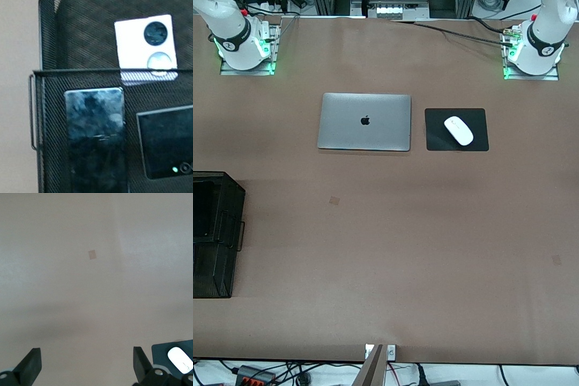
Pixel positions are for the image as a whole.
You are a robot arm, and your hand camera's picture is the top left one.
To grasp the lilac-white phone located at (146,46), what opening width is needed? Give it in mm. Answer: 76
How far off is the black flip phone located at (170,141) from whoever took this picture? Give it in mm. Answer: 385
